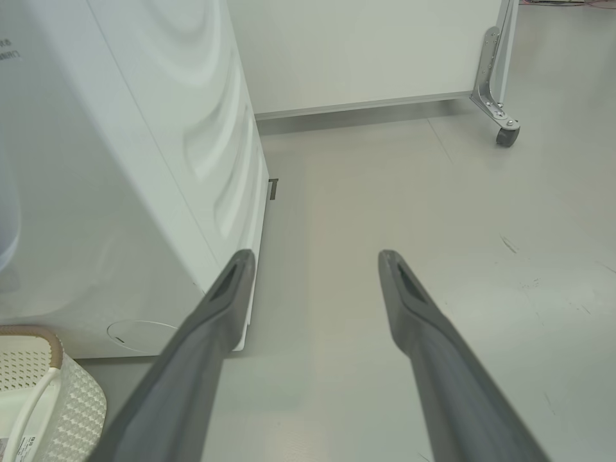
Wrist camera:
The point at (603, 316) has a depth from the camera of 45.8 cm.
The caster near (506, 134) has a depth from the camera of 80.7 cm.
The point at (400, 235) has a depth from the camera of 63.3 cm.
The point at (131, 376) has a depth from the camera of 45.5 cm.
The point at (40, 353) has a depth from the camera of 38.6 cm.
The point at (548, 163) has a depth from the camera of 75.1 cm.
